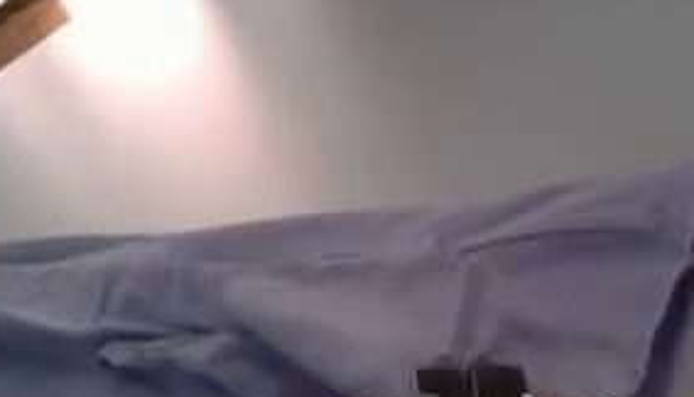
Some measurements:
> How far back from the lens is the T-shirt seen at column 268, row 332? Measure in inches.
12.8 in
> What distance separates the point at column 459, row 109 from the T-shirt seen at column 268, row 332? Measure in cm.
19.9 cm
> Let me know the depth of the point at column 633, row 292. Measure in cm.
28.7 cm
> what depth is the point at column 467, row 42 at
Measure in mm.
531 mm
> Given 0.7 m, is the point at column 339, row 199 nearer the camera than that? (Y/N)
Y
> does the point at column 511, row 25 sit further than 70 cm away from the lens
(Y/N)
N
